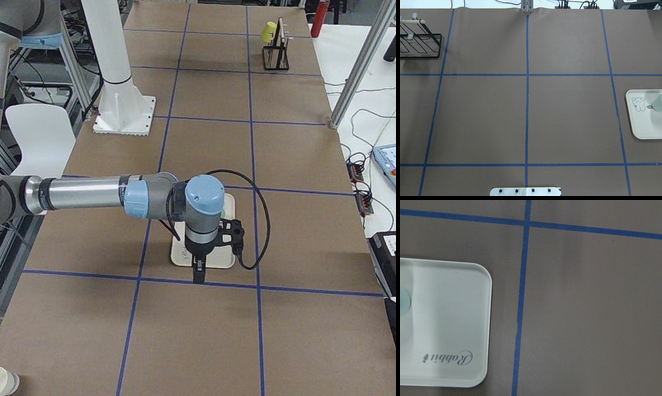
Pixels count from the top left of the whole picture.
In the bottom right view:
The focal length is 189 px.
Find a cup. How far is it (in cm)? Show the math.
Location: (403, 302)
Edges: (405, 289), (405, 313)
Size in the image = 313 - 289 = 24 px
True size ≈ 4.3 cm
Depth = focal length · true size / size in the image = 189 · 4.3 / 24 = 33.9 cm
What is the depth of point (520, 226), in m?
0.340
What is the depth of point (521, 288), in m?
0.349
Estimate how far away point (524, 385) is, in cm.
36.2
